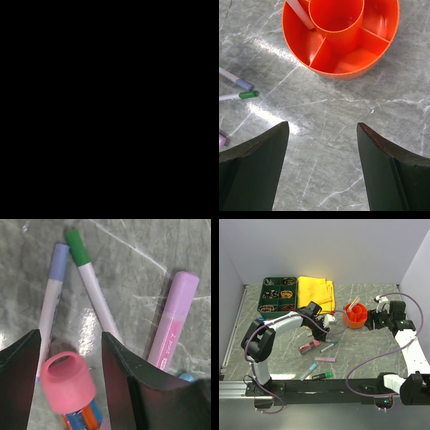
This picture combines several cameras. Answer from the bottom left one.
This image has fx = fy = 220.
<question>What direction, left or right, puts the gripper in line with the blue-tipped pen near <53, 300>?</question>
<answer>left</answer>
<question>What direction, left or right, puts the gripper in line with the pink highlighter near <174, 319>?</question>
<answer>right</answer>
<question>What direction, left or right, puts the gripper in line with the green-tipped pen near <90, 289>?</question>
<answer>right</answer>
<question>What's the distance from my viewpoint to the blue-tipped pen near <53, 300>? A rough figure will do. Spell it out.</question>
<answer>one hundred ninety-two millimetres</answer>
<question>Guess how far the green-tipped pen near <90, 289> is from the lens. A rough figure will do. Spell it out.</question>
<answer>one hundred ninety-seven millimetres</answer>
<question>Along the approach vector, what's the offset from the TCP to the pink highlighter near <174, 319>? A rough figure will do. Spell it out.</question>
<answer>forty-five millimetres</answer>
